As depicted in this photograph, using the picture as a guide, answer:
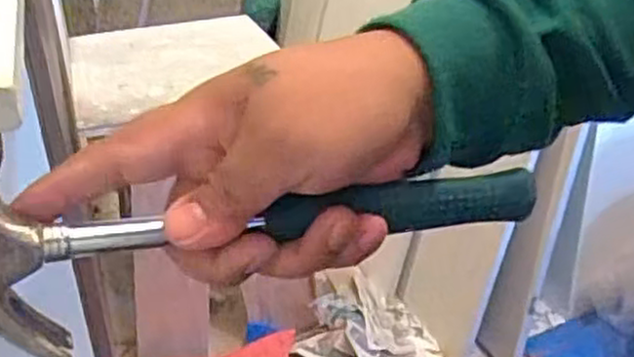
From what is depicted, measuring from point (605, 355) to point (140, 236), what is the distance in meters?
1.28

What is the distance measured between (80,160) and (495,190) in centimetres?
17.8

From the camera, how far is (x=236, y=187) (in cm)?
27.7

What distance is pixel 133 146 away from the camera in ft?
0.92

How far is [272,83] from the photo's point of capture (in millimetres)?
276

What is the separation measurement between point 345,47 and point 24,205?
13.8 cm

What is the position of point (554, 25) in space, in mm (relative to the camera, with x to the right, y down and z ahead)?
(103, -66, 328)

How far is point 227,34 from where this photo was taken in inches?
64.68

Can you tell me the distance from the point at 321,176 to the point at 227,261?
5.1 centimetres

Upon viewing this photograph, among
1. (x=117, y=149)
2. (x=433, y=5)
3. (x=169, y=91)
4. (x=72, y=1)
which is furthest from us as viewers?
(x=72, y=1)

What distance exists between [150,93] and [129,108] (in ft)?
0.27

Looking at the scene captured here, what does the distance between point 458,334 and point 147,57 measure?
2.732 ft

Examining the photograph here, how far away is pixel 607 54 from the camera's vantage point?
13.92 inches

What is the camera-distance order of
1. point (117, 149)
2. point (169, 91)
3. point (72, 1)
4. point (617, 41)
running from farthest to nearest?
1. point (72, 1)
2. point (169, 91)
3. point (617, 41)
4. point (117, 149)

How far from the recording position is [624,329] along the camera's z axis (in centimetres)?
139.1

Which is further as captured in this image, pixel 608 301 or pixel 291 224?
pixel 608 301

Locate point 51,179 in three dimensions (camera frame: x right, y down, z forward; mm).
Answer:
(-100, 1, 278)

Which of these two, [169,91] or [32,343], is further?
[169,91]

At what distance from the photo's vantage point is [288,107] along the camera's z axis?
0.27 meters

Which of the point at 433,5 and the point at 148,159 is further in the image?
the point at 433,5

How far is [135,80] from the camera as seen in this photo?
1.39m

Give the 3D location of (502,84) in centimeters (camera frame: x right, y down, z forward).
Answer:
(8.0, -4.0, 32.3)

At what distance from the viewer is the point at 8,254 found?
0.874 ft
